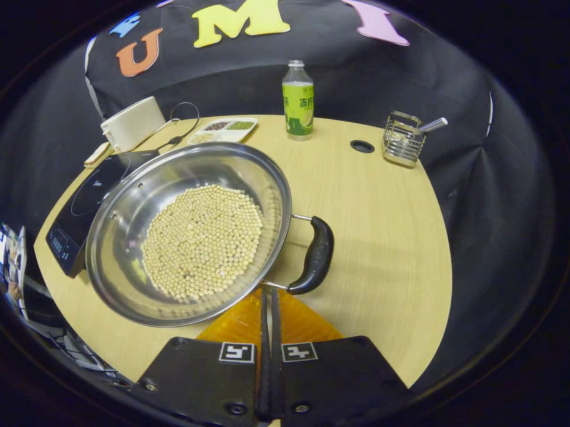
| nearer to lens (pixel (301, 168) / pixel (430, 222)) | pixel (430, 222) |
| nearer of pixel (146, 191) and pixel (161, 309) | pixel (161, 309) |
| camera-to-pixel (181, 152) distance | 0.251 m |
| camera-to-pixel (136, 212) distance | 0.228 m |
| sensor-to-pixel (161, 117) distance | 0.530 m |
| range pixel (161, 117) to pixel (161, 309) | 0.746 m |
